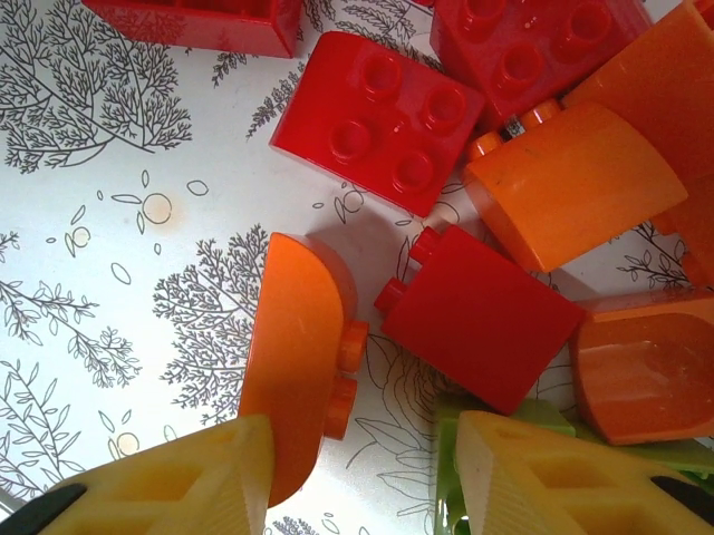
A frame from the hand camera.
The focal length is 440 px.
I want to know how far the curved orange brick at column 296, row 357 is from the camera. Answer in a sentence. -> The camera sees the curved orange brick at column 296, row 357 at a depth of 9.2 cm.
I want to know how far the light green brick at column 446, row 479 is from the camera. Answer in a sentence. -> The camera sees the light green brick at column 446, row 479 at a depth of 10.3 cm.
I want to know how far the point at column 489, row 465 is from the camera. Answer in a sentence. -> The camera sees the point at column 489, row 465 at a depth of 7.2 cm.
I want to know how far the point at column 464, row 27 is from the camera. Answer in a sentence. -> The camera sees the point at column 464, row 27 at a depth of 9.8 cm.
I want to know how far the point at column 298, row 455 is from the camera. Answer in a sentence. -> The camera sees the point at column 298, row 455 at a depth of 9.3 cm.
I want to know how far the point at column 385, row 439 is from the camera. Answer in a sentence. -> The camera sees the point at column 385, row 439 at a depth of 12.4 cm.
